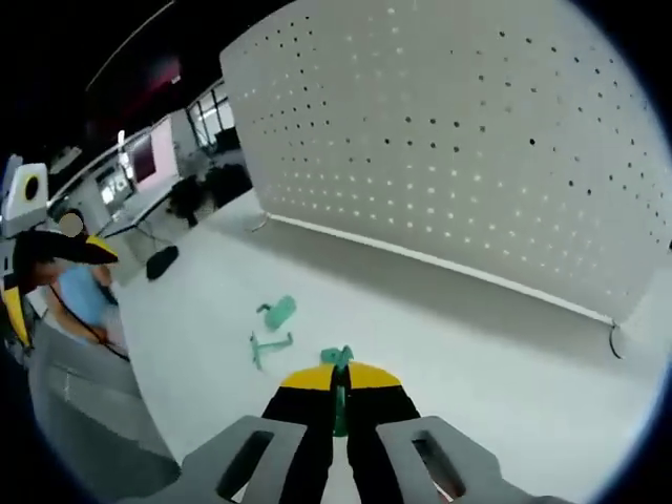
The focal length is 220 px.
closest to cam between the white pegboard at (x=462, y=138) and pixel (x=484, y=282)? The white pegboard at (x=462, y=138)
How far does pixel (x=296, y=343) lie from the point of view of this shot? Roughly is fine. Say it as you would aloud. Twenty-two centimetres
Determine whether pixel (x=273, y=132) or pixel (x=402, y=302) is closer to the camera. Pixel (x=402, y=302)
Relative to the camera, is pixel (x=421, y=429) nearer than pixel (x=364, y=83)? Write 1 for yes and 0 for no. 1
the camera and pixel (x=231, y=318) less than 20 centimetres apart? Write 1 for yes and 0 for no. 0
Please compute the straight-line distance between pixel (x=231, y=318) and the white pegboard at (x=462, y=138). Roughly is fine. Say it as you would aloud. Thirty-three centimetres
